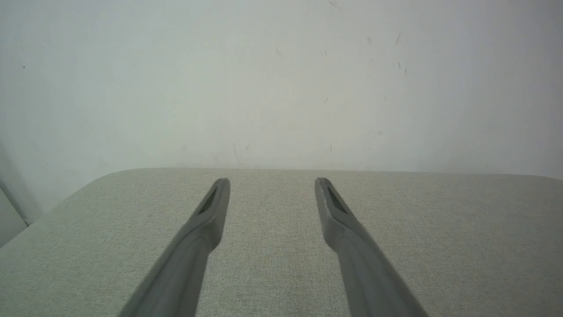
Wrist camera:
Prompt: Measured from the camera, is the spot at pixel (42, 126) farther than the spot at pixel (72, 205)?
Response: yes

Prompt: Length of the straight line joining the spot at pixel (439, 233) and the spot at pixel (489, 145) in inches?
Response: 20.3 inches

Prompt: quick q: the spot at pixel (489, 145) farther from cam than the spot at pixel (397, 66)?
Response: yes

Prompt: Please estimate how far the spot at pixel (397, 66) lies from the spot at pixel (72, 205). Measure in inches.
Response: 28.1 inches

